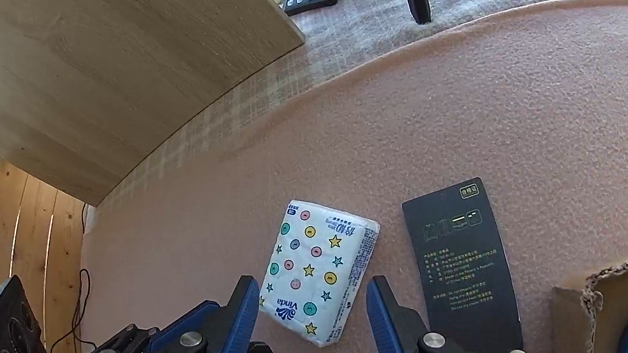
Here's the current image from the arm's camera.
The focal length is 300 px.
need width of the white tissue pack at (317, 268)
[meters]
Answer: About 0.057m.
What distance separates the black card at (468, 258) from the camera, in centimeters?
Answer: About 14.1cm.
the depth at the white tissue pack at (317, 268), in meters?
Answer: About 0.158m.
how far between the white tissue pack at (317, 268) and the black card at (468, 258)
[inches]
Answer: About 3.3in.
